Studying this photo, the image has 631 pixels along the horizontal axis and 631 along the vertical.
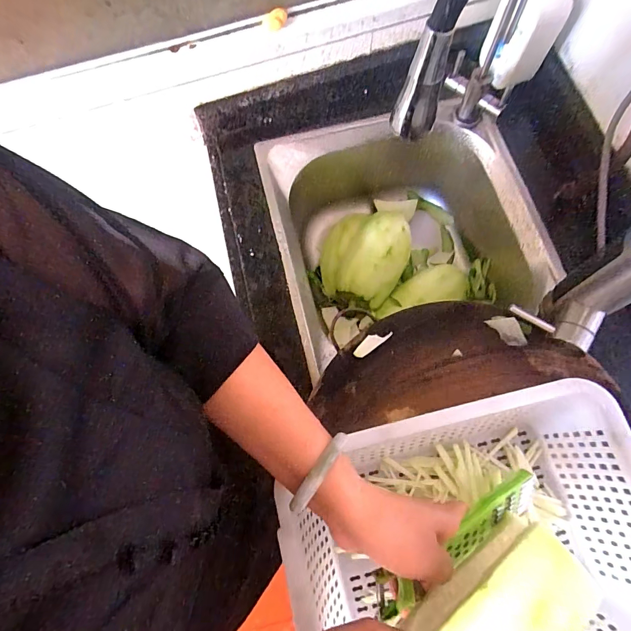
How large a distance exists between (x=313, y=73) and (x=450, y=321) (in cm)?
42.2

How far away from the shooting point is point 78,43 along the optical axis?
48.7 centimetres

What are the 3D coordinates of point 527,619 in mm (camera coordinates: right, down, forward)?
(121, 173, 217)

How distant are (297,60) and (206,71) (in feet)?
0.432

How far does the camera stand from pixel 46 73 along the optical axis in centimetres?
48.6

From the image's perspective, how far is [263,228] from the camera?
1.835 ft

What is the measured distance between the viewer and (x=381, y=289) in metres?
0.658

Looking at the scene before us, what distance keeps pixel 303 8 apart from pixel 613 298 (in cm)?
53.4

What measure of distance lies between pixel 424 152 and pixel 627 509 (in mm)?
582

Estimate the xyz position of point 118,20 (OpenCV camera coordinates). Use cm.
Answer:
(-24.7, -37.0, 47.7)

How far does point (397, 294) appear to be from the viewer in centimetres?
66.8

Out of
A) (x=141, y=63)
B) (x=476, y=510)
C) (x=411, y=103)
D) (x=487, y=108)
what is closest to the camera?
(x=476, y=510)

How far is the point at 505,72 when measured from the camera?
59.0 centimetres

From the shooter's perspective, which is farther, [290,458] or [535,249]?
[535,249]

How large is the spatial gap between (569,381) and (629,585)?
19.3 cm

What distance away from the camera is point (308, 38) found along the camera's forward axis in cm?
53.0

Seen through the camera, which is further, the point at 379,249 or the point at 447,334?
the point at 379,249

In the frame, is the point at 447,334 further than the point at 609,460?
Yes

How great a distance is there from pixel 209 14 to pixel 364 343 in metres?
0.474

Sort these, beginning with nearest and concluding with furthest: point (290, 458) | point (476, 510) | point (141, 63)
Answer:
point (290, 458) → point (476, 510) → point (141, 63)

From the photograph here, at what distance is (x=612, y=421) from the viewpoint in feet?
1.103

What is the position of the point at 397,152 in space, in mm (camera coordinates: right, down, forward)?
(151, -301, 703)

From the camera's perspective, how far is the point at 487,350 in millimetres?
453
